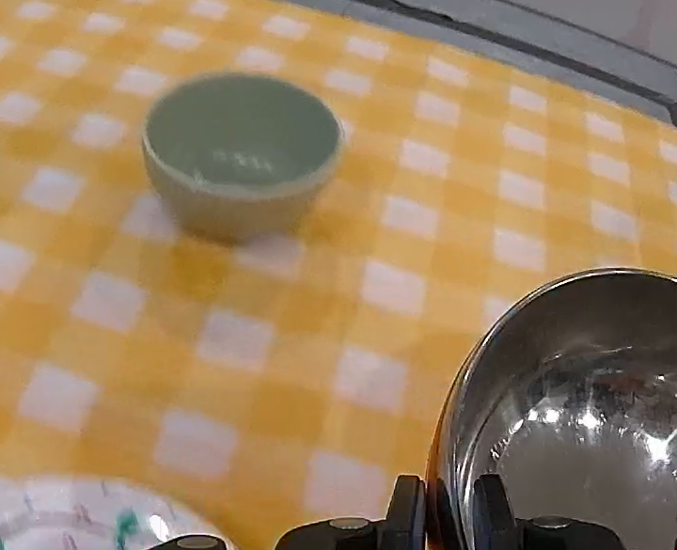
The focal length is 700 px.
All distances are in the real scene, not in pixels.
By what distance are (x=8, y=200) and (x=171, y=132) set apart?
3.73 inches

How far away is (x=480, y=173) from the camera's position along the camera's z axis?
41.9 cm

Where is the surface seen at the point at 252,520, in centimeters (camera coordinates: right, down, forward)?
(-3.4, 9.1, 25.3)

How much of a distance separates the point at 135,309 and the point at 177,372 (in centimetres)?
3.8

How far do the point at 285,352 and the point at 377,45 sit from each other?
11.20 inches

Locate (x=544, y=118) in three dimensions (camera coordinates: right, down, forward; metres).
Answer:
(0.144, -0.113, 0.479)

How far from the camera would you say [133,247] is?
33.1 centimetres

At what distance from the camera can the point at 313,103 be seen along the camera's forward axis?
0.347 m

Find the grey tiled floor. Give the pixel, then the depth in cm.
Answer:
[549,46], 145.8 cm

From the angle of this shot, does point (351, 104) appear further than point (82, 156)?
Yes

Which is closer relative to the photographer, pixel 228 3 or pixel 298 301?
pixel 298 301

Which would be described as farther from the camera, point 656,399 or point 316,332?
point 316,332

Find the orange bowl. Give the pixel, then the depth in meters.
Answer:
(642,431), 0.185 meters

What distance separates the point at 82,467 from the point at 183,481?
0.135 feet

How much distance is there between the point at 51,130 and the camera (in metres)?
0.378

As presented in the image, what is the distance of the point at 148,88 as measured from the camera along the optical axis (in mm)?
417

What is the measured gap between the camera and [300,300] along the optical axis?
328mm

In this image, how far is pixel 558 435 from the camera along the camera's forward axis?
0.180 metres

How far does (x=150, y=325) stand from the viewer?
0.303 meters
